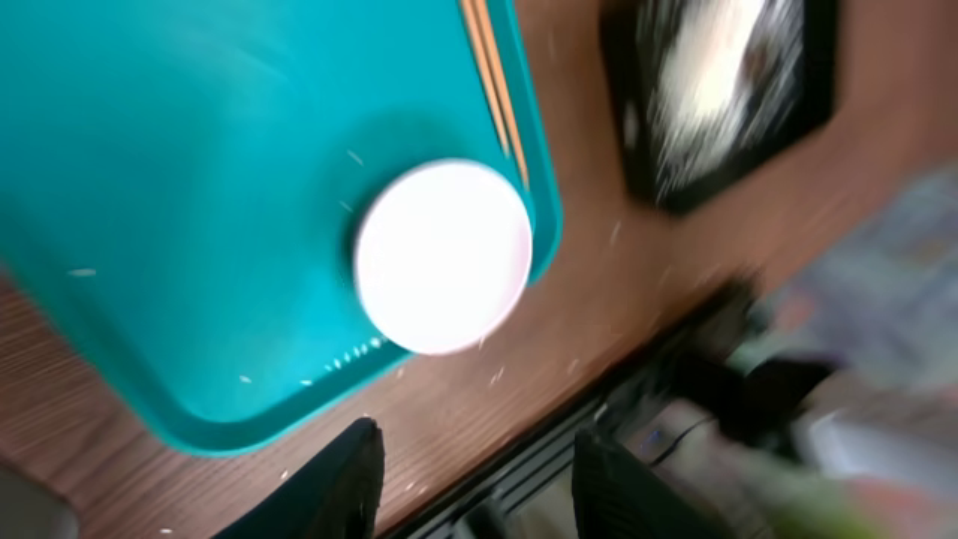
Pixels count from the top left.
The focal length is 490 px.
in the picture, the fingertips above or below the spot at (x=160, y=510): above
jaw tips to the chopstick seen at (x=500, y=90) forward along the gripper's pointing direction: 28.3 centimetres
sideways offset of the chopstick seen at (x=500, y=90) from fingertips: 1.4 centimetres to the right
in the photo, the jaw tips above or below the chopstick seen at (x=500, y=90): below
